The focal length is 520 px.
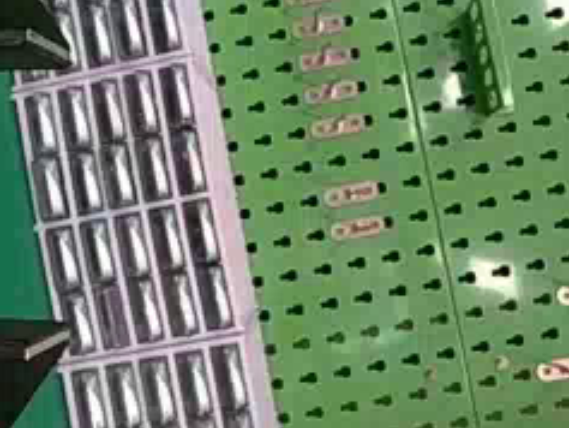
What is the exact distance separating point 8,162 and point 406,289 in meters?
0.540

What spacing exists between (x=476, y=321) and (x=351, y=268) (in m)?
0.191

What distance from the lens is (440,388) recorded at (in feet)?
2.420

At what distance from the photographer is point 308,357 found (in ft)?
2.472

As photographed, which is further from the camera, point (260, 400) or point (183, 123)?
point (260, 400)

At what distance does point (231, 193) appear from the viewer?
72.3 cm

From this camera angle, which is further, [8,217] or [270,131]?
[270,131]

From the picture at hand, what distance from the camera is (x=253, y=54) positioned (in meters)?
0.757

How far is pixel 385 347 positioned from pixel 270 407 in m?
0.181

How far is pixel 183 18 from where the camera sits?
2.057ft

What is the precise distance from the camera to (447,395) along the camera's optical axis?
73.7 centimetres

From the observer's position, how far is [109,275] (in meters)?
0.617

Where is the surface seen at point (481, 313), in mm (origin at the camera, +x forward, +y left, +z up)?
(735, -280, -141)

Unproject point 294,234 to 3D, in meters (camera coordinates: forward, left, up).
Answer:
(0.755, -0.014, -0.029)

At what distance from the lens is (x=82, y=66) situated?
24.36 inches

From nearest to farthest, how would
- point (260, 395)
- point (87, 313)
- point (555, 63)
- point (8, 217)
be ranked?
point (8, 217), point (87, 313), point (260, 395), point (555, 63)

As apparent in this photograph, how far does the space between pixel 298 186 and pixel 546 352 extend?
42.0 centimetres

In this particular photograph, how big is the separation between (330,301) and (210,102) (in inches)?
13.14

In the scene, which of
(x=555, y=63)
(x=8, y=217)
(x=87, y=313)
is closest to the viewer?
(x=8, y=217)

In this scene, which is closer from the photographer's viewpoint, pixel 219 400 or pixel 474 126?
pixel 219 400

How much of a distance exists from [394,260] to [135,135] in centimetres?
40.0

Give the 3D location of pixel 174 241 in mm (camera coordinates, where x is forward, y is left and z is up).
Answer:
(612, 129, -32)

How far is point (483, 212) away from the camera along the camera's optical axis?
0.733m
